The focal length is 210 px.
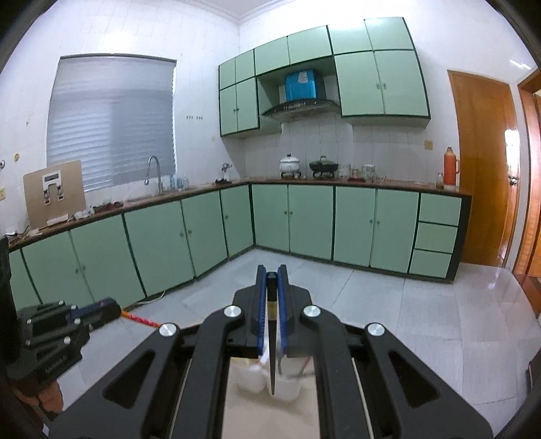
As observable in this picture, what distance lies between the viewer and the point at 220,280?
1.730m

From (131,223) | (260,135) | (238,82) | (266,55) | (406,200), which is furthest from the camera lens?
(260,135)

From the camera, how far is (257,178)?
2488mm

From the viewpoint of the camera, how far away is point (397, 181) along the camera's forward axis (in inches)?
63.75

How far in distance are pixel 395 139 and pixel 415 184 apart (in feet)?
1.816

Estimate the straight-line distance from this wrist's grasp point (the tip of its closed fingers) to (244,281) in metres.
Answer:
1.670

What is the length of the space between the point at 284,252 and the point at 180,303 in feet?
3.982

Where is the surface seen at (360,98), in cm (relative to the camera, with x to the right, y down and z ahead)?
(73.6, -102.2, 139.1)

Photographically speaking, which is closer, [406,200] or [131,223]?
[131,223]

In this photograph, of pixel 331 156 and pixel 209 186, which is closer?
pixel 209 186

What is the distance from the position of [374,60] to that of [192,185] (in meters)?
2.229

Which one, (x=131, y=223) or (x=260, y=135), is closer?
(x=131, y=223)

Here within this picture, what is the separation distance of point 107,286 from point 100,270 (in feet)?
0.433

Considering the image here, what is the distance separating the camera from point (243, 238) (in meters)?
2.210

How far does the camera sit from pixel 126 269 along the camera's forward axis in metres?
1.204

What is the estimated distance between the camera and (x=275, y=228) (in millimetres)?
2164

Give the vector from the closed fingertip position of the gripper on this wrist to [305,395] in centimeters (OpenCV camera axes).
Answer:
(7.1, 33.3, 18.9)

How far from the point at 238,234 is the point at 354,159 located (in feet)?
4.749

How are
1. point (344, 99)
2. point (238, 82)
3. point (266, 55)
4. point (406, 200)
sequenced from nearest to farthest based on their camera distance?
1. point (406, 200)
2. point (344, 99)
3. point (266, 55)
4. point (238, 82)

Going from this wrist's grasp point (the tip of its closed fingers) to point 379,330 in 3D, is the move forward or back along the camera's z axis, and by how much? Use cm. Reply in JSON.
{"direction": "back", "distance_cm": 6.6}

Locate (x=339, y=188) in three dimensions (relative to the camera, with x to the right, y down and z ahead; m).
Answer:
(0.569, -0.273, 1.653)

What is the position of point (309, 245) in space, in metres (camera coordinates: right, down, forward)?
(0.362, 0.235, 1.977)

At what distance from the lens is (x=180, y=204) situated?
1.519 m

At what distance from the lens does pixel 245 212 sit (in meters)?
2.204

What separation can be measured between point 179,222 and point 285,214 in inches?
39.88

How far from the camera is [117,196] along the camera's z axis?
59.50 inches

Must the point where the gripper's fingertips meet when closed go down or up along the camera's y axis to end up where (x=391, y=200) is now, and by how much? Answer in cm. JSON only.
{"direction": "up", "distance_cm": 19.9}
